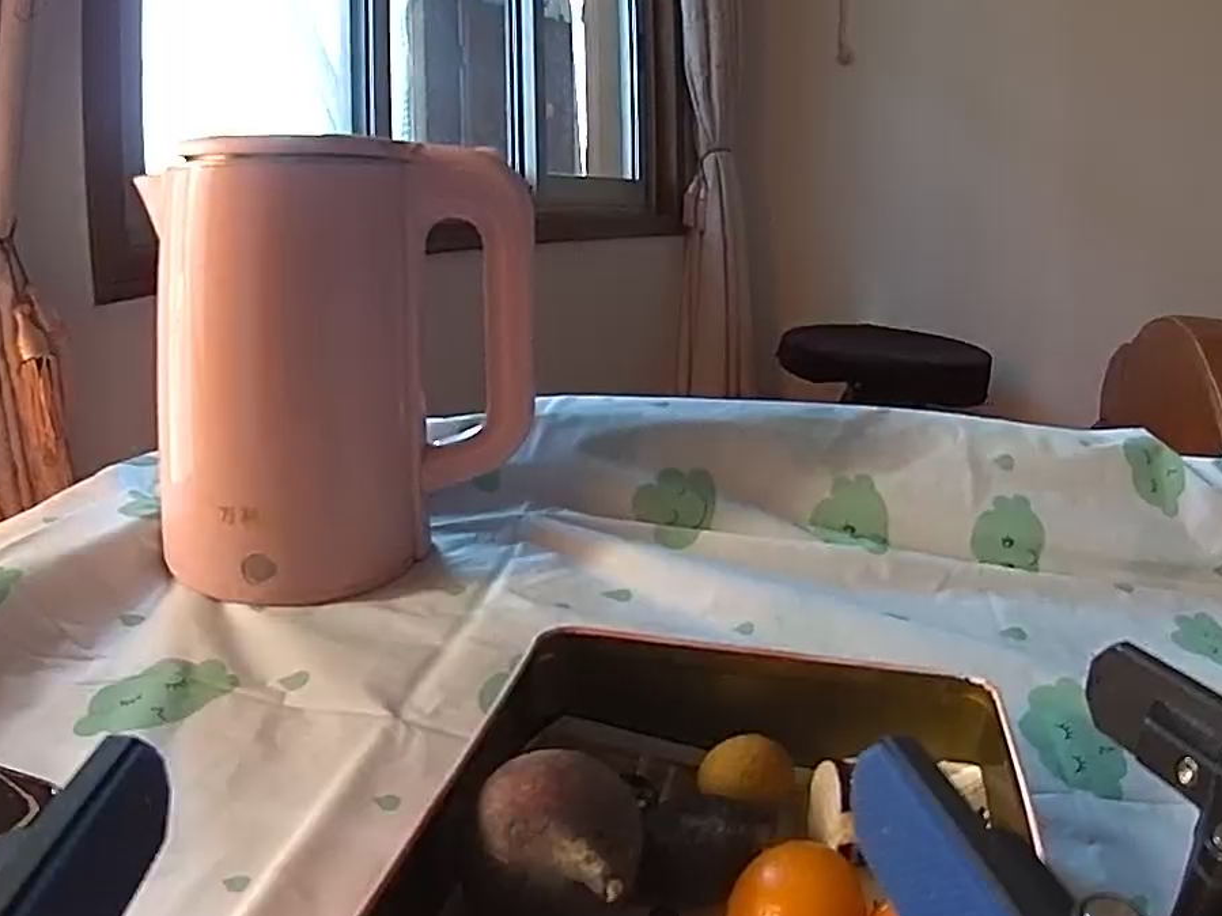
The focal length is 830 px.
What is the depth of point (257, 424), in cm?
35.4
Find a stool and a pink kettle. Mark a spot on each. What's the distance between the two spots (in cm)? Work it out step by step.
Stool: pixel (911, 370), depth ≈ 188.7 cm
Pink kettle: pixel (299, 462), depth ≈ 36.3 cm
Difference in the image plane ≈ 115.1 cm
Depth difference = 188.7 − 36.3 = 152.4 cm
Distance = √(difference in the image plane² + depth difference²) = √(115.1² + 152.4²) = 191.0 cm
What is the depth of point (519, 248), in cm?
37.9
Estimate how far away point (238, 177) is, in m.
0.319
